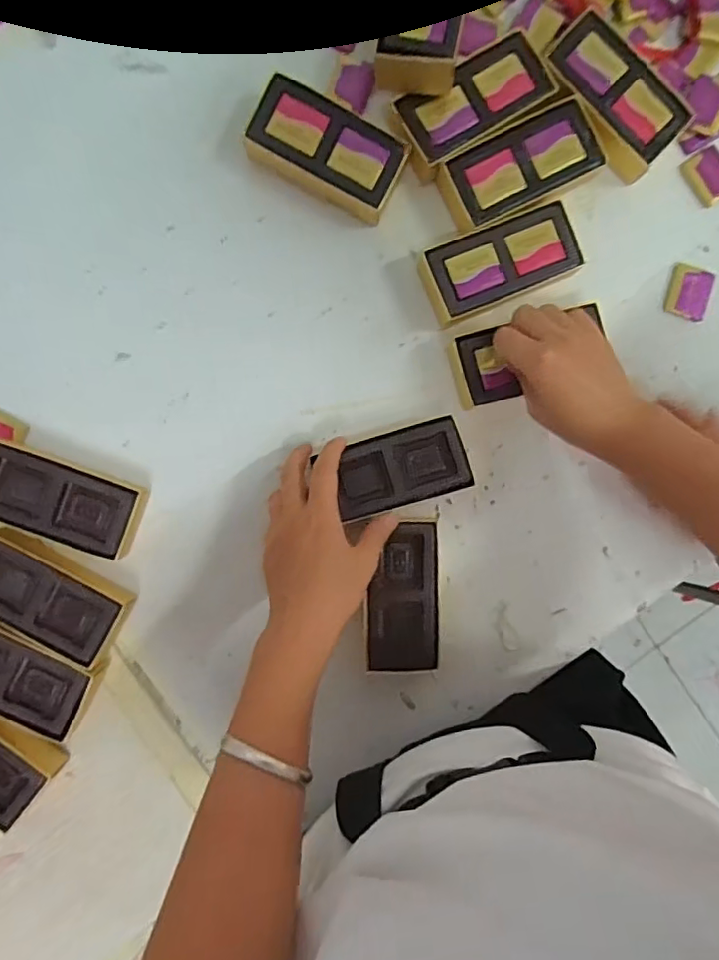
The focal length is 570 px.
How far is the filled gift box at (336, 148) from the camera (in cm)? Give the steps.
Edges: (255, 110), (395, 186)
Physical size ≈ 12.0 cm
Size in the image = √((395 − 255)² + (186 − 110)²) = 159 px
Distance = focal length × physical size / size in the image = 570 × 12.0 / 159 = 43.0 cm
